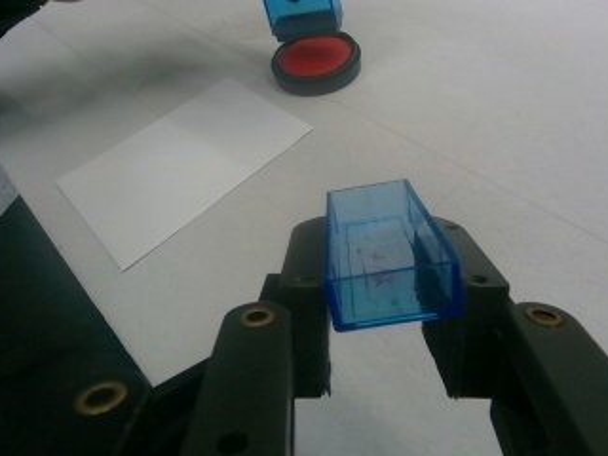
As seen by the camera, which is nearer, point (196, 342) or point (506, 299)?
point (506, 299)

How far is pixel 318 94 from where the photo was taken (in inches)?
11.91

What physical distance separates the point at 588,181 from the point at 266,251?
182 millimetres

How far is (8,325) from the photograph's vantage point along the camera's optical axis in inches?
9.19

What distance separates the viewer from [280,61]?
317 mm

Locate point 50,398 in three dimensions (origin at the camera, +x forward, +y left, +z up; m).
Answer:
(0.206, 0.120, -0.081)

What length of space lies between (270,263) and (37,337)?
0.127 meters

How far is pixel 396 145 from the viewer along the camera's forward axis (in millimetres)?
259

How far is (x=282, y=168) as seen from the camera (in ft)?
0.872

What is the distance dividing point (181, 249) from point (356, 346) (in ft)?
0.380

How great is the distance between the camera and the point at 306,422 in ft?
0.569

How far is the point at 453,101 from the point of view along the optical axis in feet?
0.900

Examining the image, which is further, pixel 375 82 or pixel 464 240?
pixel 375 82

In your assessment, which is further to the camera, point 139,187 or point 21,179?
point 21,179

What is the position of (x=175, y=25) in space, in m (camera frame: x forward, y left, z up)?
(0.409, 0.123, 0.196)

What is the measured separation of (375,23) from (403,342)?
0.929 feet

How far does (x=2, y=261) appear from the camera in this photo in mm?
272
